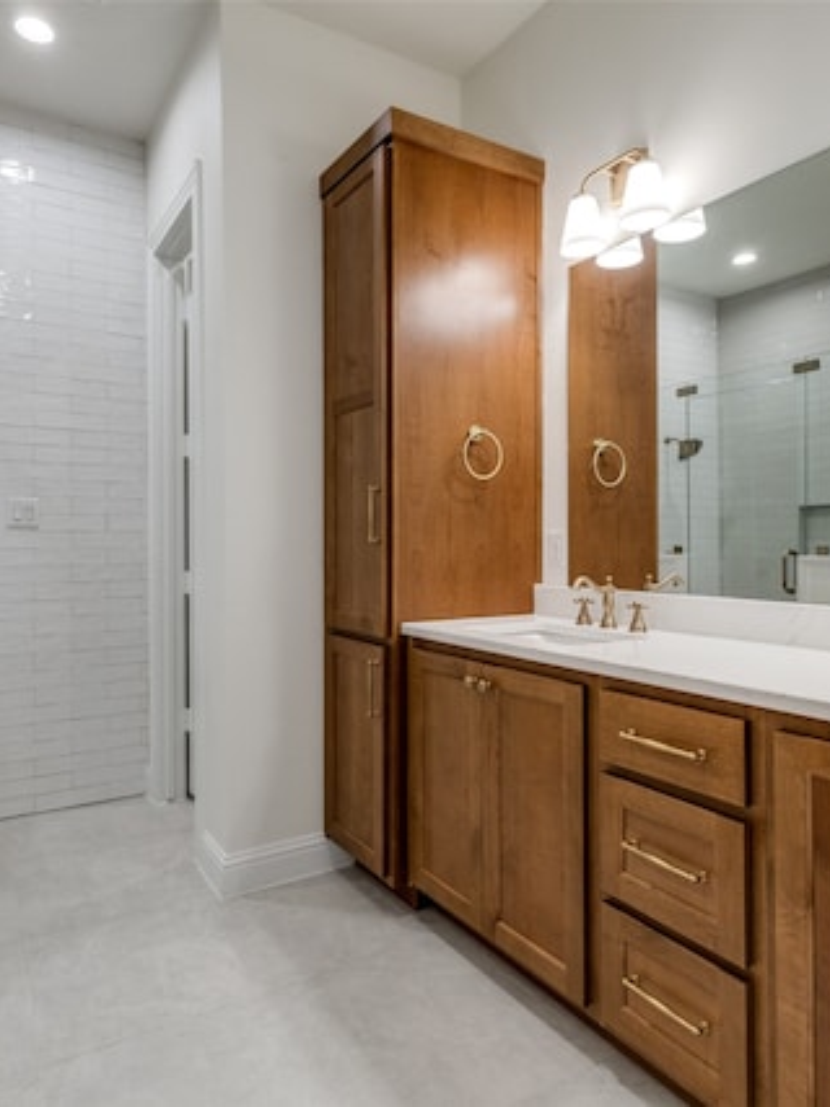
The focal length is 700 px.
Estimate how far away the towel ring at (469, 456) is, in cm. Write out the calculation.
Edges: (482, 425), (482, 482)
True span ~ 18.5 cm
Span in pixels = 482 - 425 = 57 px
Distance = focal length * true span / span in pixels = 700 * 18.5 / 57 = 227.2 cm
